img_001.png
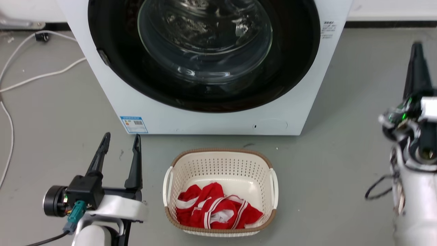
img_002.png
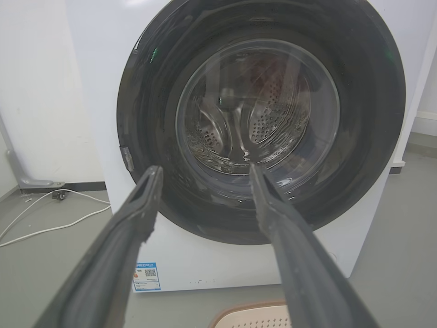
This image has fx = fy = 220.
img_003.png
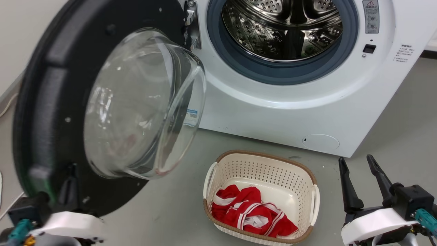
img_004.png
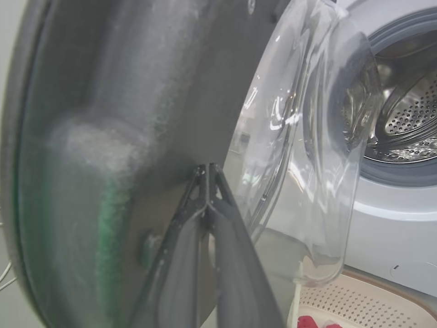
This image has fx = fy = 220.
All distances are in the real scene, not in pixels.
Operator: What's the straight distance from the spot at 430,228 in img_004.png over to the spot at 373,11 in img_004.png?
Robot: approximately 47.4 cm
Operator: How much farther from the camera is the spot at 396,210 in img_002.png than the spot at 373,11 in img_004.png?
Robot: 57.5 cm
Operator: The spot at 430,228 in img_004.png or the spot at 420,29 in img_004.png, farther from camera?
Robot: the spot at 430,228 in img_004.png
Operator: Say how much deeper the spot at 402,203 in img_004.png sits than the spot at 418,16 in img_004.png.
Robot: approximately 16.4 cm
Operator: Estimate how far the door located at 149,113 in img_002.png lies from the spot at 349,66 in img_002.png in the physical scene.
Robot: approximately 33.5 cm
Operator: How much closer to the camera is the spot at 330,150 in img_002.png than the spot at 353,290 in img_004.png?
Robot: 7.7 cm
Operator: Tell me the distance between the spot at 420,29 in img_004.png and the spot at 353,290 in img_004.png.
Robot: approximately 53.3 cm
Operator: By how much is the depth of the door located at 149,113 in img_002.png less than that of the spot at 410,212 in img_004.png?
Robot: 14.2 cm
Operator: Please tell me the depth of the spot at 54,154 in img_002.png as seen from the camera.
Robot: approximately 100.4 cm
